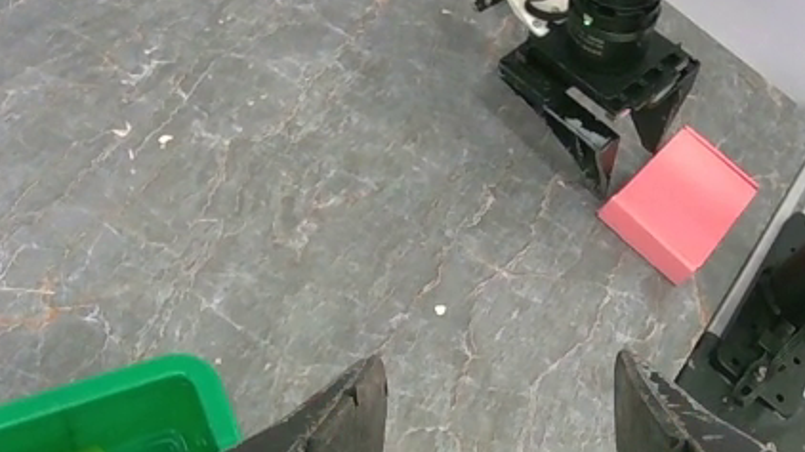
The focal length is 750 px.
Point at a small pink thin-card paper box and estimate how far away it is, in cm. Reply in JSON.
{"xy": [683, 201], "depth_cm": 57.2}
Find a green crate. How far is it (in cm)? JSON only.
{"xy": [159, 414], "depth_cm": 35.4}
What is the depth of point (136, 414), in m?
0.344
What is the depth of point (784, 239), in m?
0.622
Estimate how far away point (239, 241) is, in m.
0.448
